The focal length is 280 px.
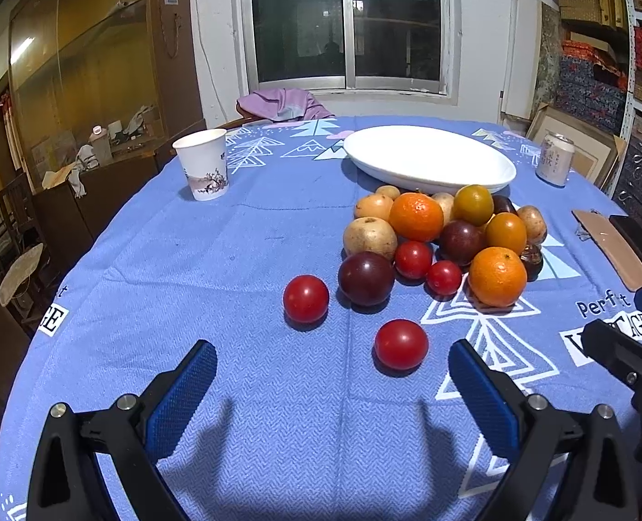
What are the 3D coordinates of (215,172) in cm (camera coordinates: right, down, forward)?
(-13.6, -11.3, 33.2)

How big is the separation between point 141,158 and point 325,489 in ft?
3.864

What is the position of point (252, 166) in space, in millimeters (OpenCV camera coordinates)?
(-111, -153, 433)

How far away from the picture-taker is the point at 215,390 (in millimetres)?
152

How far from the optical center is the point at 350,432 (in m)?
0.130

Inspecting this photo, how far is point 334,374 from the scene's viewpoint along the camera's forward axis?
0.159m

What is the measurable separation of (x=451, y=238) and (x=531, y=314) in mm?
94

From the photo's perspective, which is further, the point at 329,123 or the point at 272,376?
the point at 329,123

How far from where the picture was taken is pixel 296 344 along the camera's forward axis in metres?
0.178

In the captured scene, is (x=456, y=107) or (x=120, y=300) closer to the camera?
(x=120, y=300)

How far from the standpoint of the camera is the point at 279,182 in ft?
1.223

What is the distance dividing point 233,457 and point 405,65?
1.712 metres

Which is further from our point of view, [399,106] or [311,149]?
[399,106]

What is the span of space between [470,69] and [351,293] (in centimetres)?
159.6

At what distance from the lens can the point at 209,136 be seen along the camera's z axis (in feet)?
1.113

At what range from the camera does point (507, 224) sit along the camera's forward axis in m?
0.191

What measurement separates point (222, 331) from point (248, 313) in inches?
0.95

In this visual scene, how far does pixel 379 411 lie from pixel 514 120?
5.863 feet

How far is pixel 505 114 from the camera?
1.208 metres

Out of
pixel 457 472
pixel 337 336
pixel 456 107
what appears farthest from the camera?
pixel 456 107

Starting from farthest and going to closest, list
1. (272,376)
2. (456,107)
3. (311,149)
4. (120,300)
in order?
(456,107)
(311,149)
(120,300)
(272,376)

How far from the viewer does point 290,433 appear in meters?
0.131

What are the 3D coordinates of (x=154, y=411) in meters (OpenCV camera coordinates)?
(-0.048, 0.042, 0.062)
